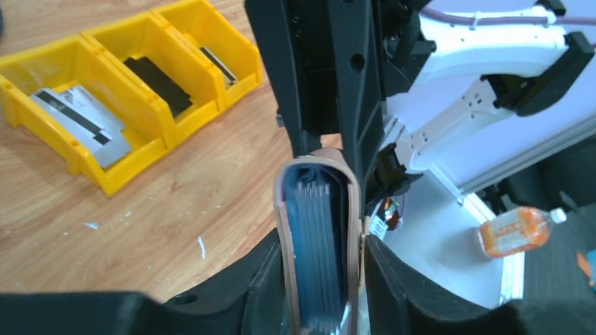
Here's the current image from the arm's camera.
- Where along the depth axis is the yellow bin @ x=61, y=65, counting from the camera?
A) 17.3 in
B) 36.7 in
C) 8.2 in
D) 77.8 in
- A
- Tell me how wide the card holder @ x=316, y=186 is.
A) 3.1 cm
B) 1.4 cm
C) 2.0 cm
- A
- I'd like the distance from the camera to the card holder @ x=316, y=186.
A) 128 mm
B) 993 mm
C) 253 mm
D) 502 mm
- A
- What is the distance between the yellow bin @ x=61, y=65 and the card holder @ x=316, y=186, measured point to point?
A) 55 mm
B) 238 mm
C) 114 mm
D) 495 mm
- D
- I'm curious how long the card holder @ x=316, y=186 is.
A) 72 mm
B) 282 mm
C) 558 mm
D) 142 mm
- A
